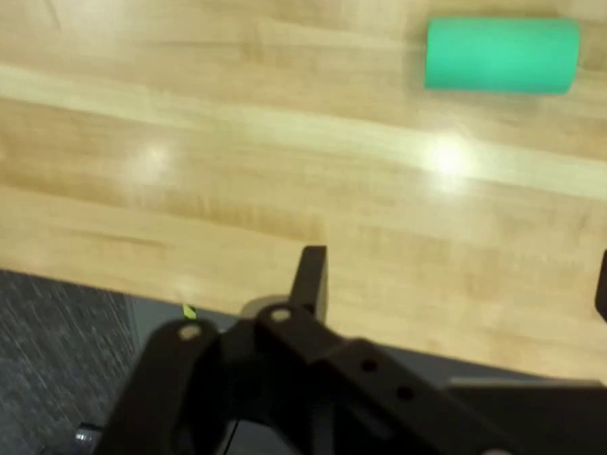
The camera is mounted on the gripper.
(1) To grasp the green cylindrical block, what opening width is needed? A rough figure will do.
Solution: 4 cm
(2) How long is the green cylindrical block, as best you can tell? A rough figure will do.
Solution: 7 cm
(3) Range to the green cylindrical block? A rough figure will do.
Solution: 24 cm
